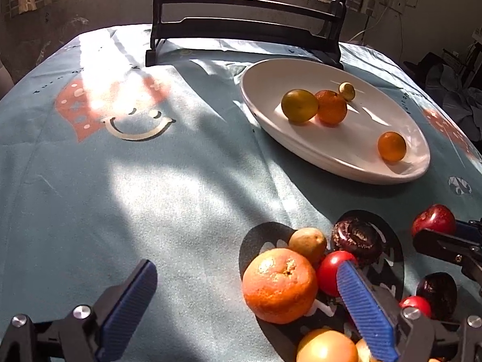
Test: the large orange width greater than 1.9 centimetres?
Answer:
yes
hey which is further back, the blue patterned cloth or the black wooden stand
Answer:
the black wooden stand
If you stretched a string from the potato at pixel column 308, row 243 straight to the blue patterned cloth at pixel column 84, row 194, how long would it be? Say it as you would aloud.
Answer:
eighteen centimetres
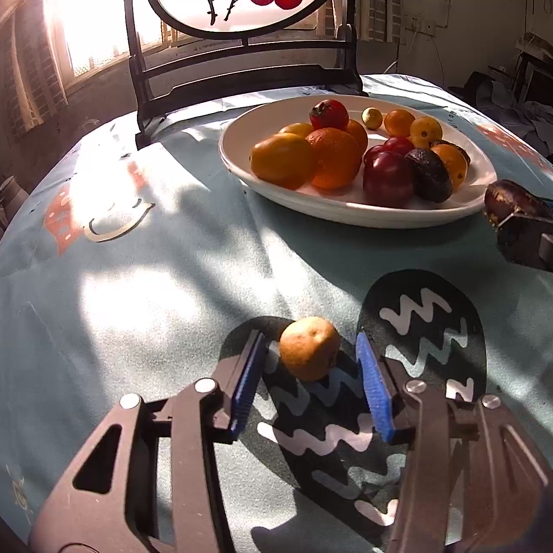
Test: the small orange fruit width greater than 1 centimetre?
Answer:
yes
hey which is further back, the small orange fruit or the light blue printed cloth
Answer:
the light blue printed cloth
If you stretched a string from the small orange fruit at pixel column 309, row 354 straight to the light blue printed cloth at pixel column 140, row 298, how long would it be? Say it as you would aloud.
Answer:
eleven centimetres
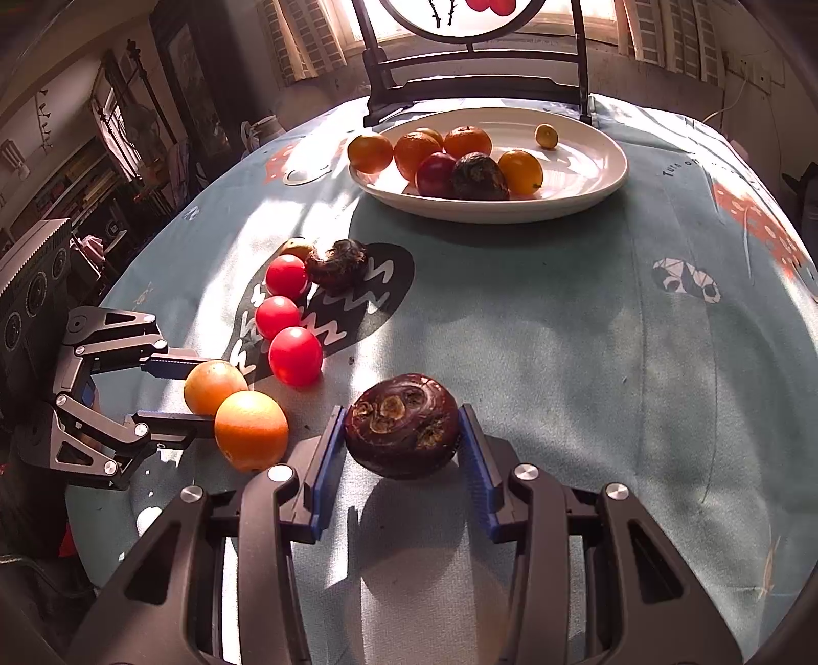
Test: the dark wrinkled fruit width greater than 2.4 centimetres?
Answer:
yes
